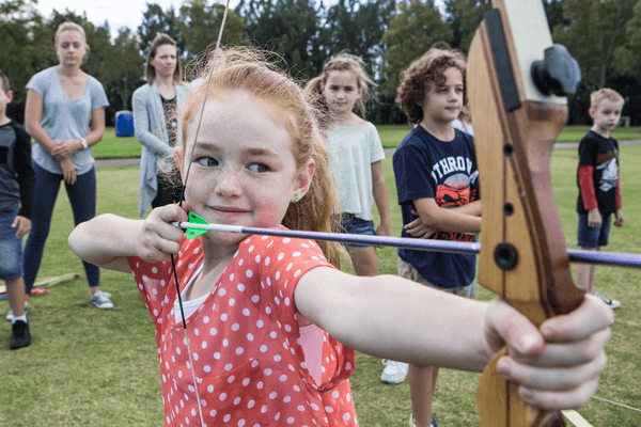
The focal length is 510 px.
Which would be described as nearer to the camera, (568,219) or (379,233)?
(379,233)

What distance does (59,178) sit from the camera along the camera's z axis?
383 centimetres

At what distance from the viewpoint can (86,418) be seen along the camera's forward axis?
7.98 ft

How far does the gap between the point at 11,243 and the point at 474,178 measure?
283cm

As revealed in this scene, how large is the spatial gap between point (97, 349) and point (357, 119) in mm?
2230

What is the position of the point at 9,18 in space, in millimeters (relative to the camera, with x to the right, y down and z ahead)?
(-18327, -11474, 29906)

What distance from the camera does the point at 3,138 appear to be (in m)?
3.27

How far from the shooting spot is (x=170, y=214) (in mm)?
1154

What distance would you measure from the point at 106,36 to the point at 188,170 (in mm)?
1834

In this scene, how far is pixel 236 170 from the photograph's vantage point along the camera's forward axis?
1.14 metres

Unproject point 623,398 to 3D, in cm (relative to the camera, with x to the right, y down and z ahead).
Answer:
(150, 92, 252)

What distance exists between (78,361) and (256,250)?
2480mm

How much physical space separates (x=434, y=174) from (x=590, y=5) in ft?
119

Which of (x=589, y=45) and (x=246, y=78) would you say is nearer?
(x=246, y=78)

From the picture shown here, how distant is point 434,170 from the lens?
2344mm

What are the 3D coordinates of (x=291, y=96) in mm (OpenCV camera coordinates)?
(-76, -301, 1308)

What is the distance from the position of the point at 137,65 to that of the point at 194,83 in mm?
7120

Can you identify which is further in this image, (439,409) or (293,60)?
(293,60)

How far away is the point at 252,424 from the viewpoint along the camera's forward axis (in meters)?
1.11

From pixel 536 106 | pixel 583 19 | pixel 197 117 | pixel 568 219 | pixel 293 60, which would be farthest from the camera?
pixel 583 19

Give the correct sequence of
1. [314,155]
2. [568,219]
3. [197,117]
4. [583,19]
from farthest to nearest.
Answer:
[583,19] → [568,219] → [314,155] → [197,117]

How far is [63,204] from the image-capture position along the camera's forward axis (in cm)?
834

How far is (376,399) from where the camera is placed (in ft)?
8.54
